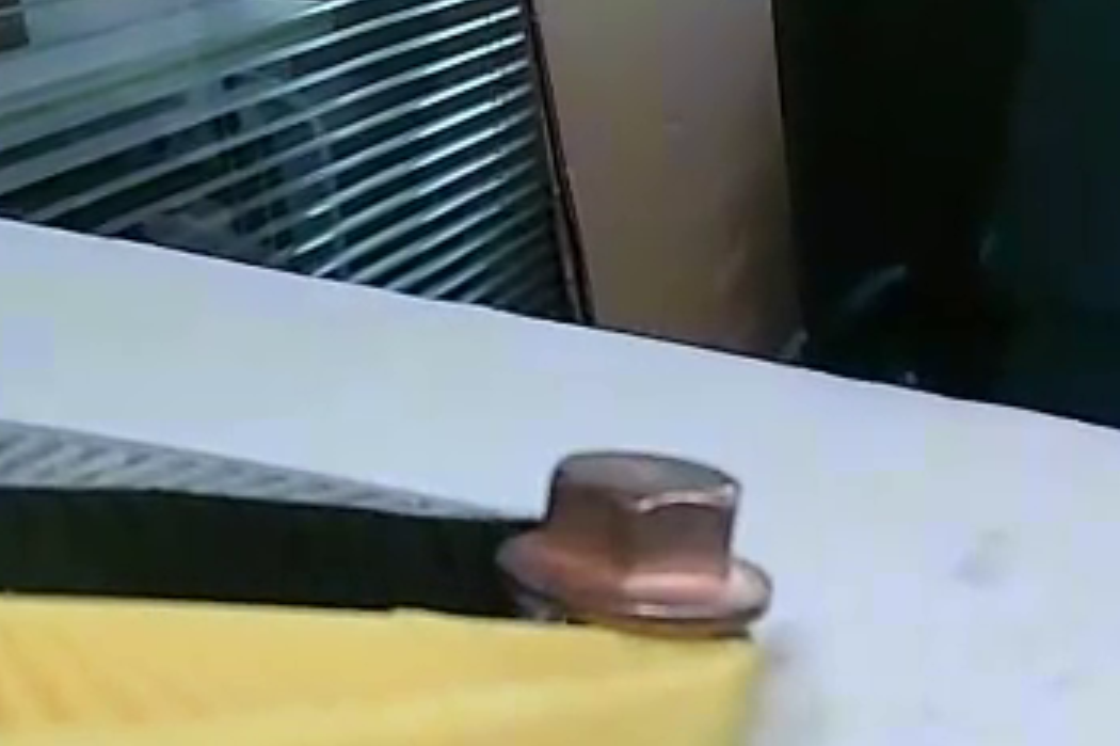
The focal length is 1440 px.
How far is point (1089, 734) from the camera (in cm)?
36.2
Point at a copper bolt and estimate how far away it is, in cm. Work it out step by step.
Pixel: (628, 549)
Edge pixels: (627, 624), (653, 457)
Span in pixels = √((653 - 627)² + (624 - 457)²) = 169 px
Actual span ≈ 1.4 cm
Distance = focal length · actual span / span in pixels = 1440 · 1.4 / 169 = 11.9 cm
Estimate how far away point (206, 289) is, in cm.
64.9
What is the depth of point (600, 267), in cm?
173.7
